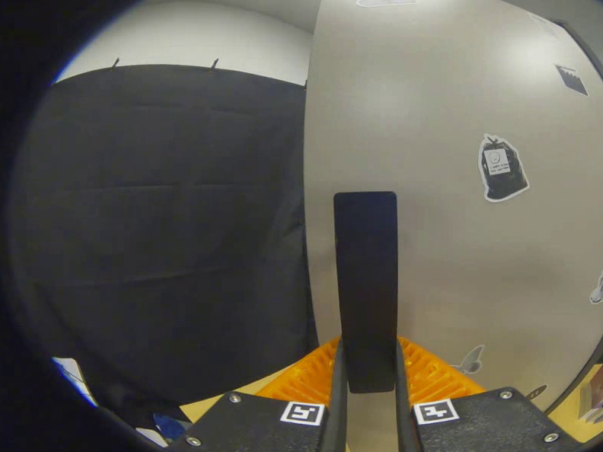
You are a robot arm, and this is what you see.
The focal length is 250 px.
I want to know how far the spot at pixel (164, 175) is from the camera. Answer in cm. Its depth is about 63.3 cm.
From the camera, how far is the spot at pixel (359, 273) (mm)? Maybe 115 mm.
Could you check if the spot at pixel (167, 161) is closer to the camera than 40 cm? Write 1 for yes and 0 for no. 0
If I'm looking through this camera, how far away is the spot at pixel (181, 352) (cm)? Close to 59.4 cm.
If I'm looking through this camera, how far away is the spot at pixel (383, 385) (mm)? Maybe 113 mm.
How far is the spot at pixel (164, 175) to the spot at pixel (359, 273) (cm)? Estimated: 70.3 cm.
